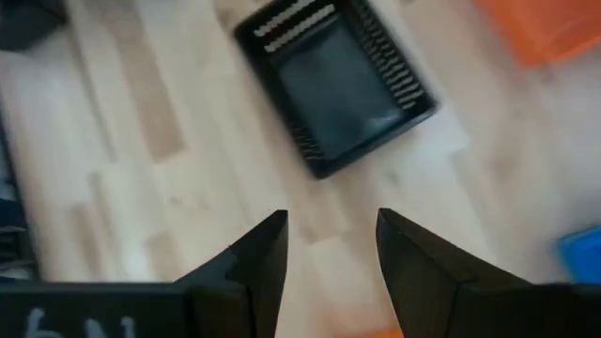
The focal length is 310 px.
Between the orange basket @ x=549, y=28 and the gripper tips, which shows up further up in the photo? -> the orange basket @ x=549, y=28
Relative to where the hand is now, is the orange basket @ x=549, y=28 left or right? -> right
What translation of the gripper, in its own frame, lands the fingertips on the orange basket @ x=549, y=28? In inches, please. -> 8.2 in right, 3.1 in up, 7.8 in forward
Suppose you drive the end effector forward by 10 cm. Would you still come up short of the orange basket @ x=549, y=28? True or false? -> true
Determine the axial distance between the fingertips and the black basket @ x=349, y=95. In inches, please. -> about 8.2 in
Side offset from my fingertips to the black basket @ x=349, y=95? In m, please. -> 0.036 m right
